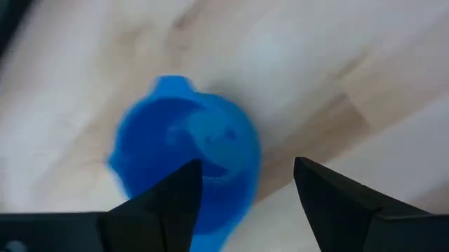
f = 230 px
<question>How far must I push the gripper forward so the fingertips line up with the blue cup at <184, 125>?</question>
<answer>5.1cm</answer>
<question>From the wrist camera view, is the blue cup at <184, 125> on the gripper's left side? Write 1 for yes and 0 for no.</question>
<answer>1</answer>
